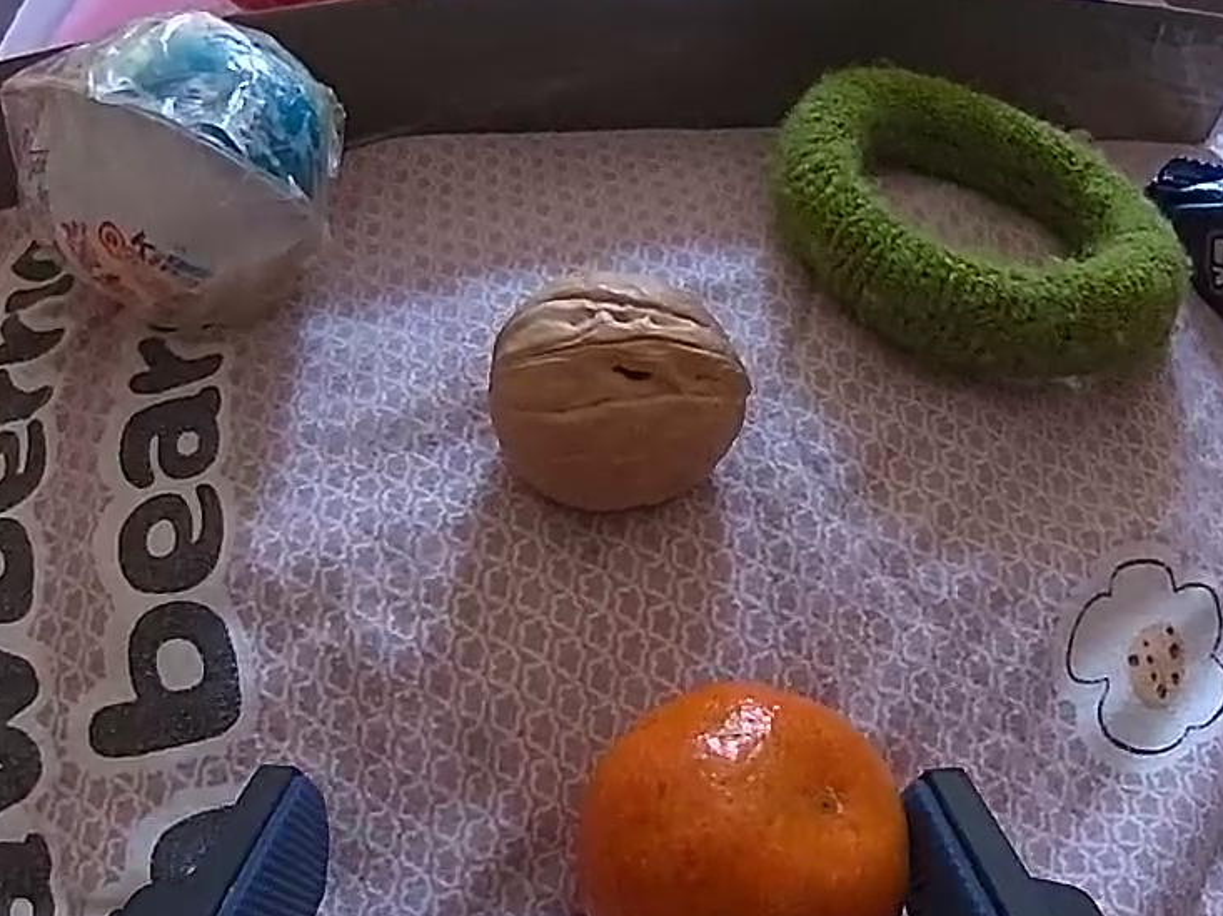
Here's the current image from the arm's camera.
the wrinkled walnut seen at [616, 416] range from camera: 130 millimetres.
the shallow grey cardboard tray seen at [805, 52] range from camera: 193 millimetres.
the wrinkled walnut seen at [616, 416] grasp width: 35 millimetres.
